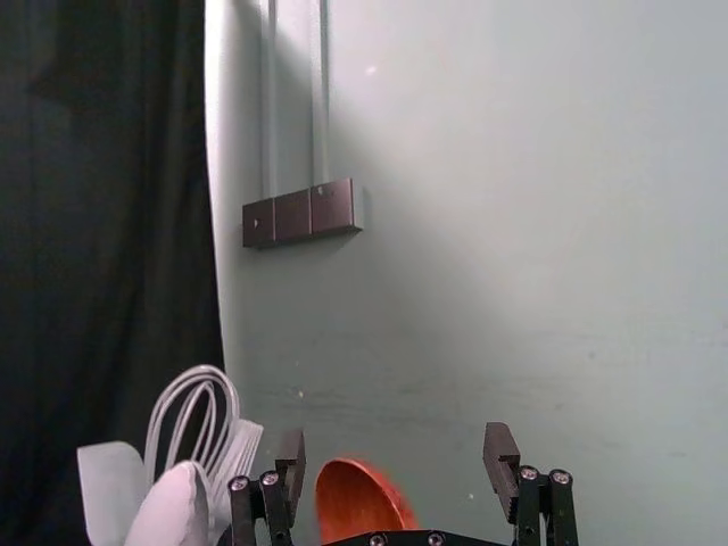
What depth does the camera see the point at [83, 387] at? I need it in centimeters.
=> 76.3
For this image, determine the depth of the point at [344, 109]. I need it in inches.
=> 33.5
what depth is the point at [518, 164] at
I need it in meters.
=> 0.677
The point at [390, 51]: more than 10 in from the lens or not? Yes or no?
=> Yes.
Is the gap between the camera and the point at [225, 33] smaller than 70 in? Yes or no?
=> Yes.
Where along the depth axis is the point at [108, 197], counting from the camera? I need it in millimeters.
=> 823
